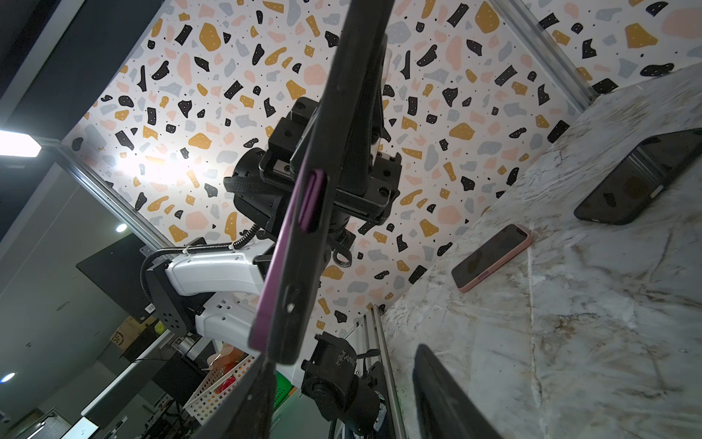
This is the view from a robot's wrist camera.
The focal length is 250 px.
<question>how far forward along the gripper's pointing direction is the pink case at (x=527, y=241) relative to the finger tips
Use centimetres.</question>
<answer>about 28.5 centimeters</answer>
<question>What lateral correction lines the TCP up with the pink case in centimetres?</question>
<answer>30.8 centimeters right</answer>
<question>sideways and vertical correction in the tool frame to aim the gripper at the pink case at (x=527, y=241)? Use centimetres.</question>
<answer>30.8 centimeters right and 13.2 centimeters down</answer>
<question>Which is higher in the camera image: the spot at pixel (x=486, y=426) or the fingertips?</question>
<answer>the fingertips</answer>
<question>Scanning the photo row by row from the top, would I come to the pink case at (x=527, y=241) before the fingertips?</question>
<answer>yes</answer>
